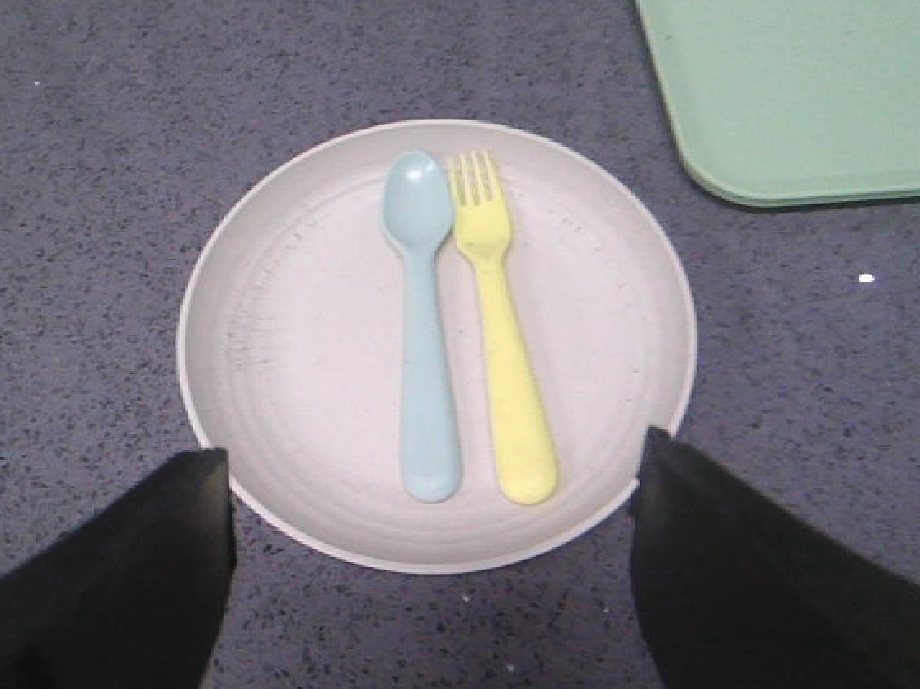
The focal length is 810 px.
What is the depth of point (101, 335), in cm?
34.7
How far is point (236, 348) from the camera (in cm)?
33.2
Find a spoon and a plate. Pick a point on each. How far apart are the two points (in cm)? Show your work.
Spoon: at (417, 201), depth ≈ 36.0 cm
Plate: at (289, 333), depth ≈ 34.2 cm
Offset across the image ≈ 8.0 cm
Depth offset = 36.0 - 34.2 = 1.8 cm
Distance = √(offset across the image² + depth offset²) = √(8.0² + 1.8²) = 8.2 cm
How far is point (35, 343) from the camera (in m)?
0.346
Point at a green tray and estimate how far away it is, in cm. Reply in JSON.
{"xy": [805, 65], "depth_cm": 39.1}
